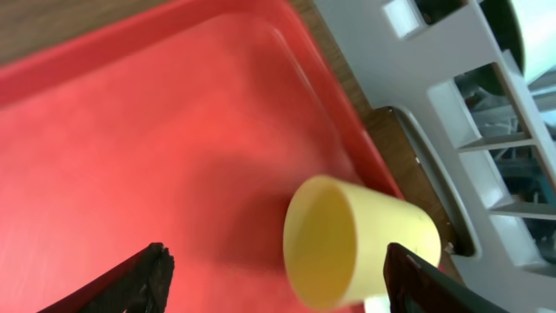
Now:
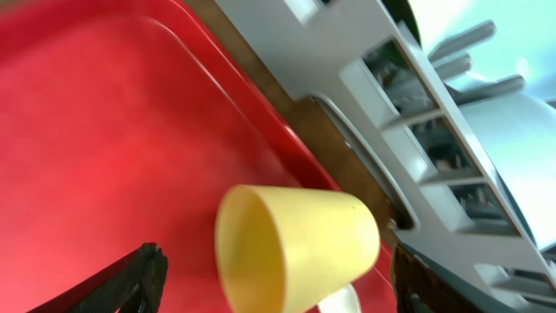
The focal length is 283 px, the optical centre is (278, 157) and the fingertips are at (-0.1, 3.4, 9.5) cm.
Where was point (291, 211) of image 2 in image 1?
[366, 208]
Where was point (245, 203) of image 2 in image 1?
[318, 193]
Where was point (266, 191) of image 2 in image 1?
[345, 185]
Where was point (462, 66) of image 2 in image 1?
[552, 101]
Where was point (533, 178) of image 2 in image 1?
out of view
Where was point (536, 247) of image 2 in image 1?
out of view
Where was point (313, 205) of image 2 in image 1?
[384, 207]
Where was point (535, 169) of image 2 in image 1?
out of view
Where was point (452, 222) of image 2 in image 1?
[520, 257]
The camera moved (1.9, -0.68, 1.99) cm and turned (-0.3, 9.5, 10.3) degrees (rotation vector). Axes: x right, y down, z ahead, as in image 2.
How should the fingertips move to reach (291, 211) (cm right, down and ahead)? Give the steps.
Same point in image 1: (366, 208)
Lens distortion: small
Without the rotation = (366, 208) rotated by (0.3, -9.5, -10.3) degrees = (324, 193)
Shift in x = 324 - 291 = 33 px
Pixels from centre = 324 - 278 = 46 px
Depth = (focal length × move right - pixels from centre × move ahead) / shift = (283 × 1.9 - 46 × 1.99) / 33 = (537.7 - 91.54) / 33 = 446.16 / 33 = 13.5 cm
Right of the camera = (x - centre x) × depth / focal length = (291 - 278) × 13.5 / 283 = 0.6 cm
Down from the camera = (y - centre y) × depth / focal length = (211 - 157) × 13.5 / 283 = 2.6 cm
Offset = (right, down, depth) - fingertips = (0.6, 2.6, 13.5) - (-0.1, 3.4, 9.5) = (0.7, -0.8, 4.0) cm
Between the fingers? no
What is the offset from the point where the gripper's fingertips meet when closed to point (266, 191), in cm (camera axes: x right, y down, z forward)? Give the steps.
Same point in image 1: (345, 185)
Lens distortion: small
Without the rotation = (345, 185) rotated by (0.3, -9.5, -10.3) degrees = (301, 175)
Shift in x = 301 - 266 = 35 px
Pixels from centre = 301 - 278 = 23 px
Depth = (focal length × move right - pixels from centre × move ahead) / shift = (283 × 1.9 - 23 × 1.99) / 35 = (537.7 - 45.77) / 35 = 491.93 / 35 = 14.1 cm
Right of the camera = (x - centre x) × depth / focal length = (266 - 278) × 14.1 / 283 = -0.6 cm
Down from the camera = (y - centre y) × depth / focal length = (191 - 157) × 14.1 / 283 = 1.7 cm
Offset = (right, down, depth) - fingertips = (-0.6, 1.7, 14.1) - (-0.1, 3.4, 9.5) = (-0.5, -1.7, 4.6) cm
Between the fingers? no
